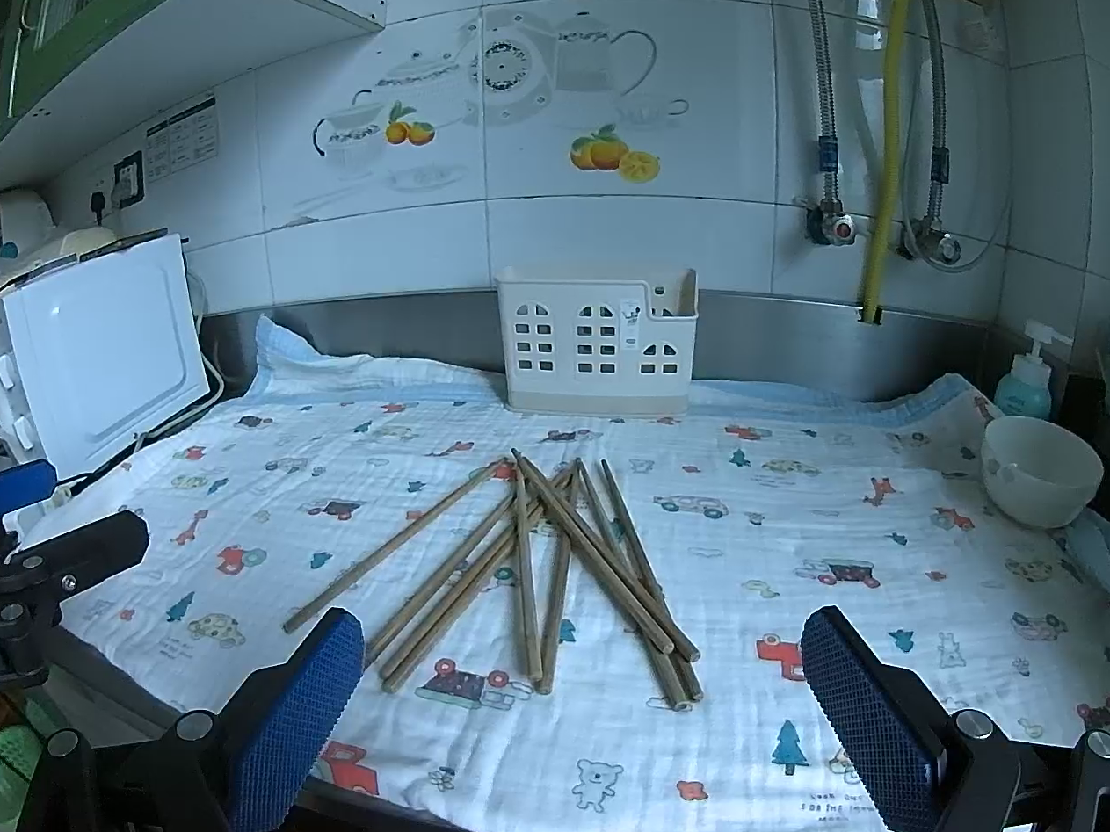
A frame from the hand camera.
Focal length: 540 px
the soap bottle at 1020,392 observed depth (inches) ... 16
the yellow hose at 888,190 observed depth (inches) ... 19
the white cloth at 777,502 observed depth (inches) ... 16
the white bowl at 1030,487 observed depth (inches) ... 13
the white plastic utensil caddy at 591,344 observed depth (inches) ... 20
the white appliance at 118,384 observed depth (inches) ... 19
